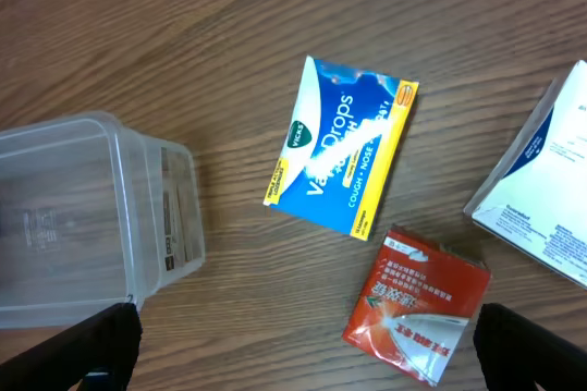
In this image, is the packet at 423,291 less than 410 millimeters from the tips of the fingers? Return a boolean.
true

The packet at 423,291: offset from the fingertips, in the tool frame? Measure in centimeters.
right by 7.9 centimeters, down by 8.5 centimeters, forward by 11.5 centimeters

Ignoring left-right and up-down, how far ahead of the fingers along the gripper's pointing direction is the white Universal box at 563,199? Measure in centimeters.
approximately 11.3 centimeters

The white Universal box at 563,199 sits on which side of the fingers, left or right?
right

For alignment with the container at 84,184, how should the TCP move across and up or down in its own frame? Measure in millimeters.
left by 218 millimeters, down by 65 millimeters

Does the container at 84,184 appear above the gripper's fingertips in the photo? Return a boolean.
true

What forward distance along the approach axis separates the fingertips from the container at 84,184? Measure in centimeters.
approximately 24.7 centimeters

